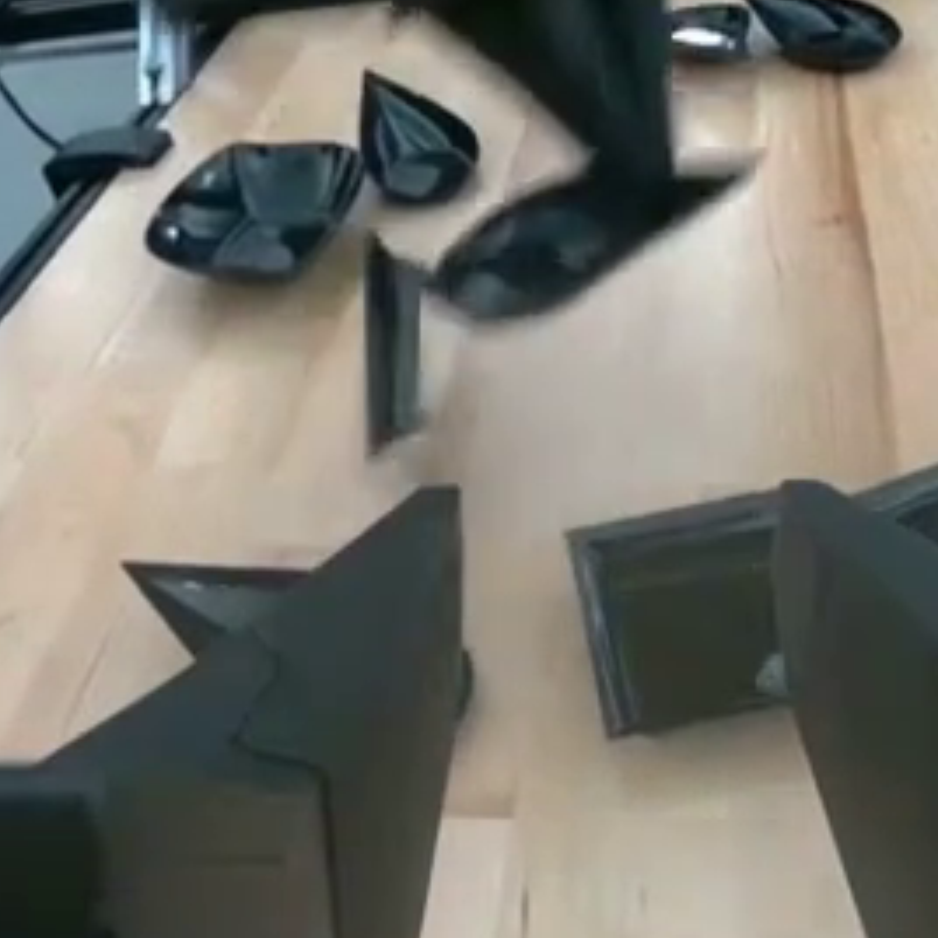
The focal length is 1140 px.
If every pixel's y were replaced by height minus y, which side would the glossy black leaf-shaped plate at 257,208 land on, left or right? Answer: left
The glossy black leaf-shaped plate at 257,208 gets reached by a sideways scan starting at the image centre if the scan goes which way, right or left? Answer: left
